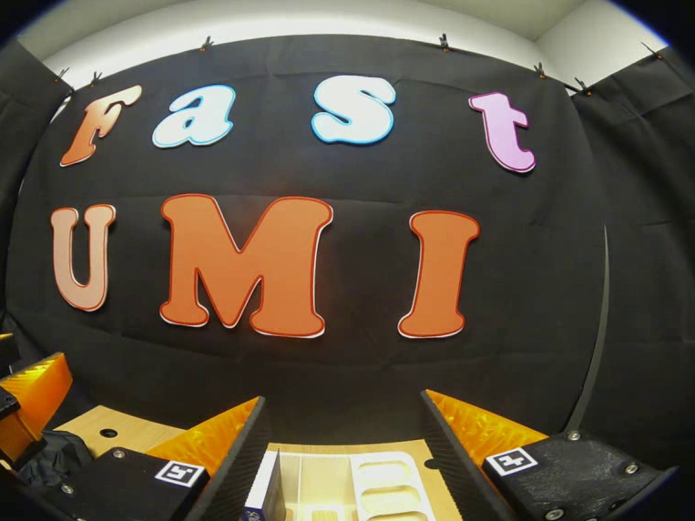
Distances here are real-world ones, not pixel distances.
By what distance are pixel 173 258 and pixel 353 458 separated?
21.42 inches

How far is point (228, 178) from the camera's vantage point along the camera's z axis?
0.55 meters

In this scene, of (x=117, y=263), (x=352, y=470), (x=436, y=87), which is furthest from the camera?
(x=436, y=87)

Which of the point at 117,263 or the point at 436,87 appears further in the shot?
the point at 436,87

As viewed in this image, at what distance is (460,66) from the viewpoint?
2.055 ft

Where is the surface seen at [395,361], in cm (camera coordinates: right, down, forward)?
(10.7, 24.5, 59.0)

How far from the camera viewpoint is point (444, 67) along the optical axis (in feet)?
2.03

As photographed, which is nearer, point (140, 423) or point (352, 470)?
point (352, 470)

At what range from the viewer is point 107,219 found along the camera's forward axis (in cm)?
49.8

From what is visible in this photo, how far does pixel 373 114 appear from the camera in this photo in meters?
0.59

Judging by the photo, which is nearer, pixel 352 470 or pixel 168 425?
pixel 352 470

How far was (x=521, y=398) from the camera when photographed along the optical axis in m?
0.63

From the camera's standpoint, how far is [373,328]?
57.4cm

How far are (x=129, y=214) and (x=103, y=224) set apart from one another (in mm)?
87

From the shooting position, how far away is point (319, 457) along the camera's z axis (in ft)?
1.20

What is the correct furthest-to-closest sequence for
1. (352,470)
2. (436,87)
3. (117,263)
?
(436,87) → (117,263) → (352,470)

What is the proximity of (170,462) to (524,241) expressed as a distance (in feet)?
2.44

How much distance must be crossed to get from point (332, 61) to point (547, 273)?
0.83m

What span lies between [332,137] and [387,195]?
7.34 inches

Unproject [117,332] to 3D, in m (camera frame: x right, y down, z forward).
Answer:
(-0.553, 0.195, 0.522)

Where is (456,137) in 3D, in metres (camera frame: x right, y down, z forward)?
(0.262, -0.331, 0.599)

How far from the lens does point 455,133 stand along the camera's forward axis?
60.0 cm

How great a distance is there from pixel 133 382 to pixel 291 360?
45.5 cm
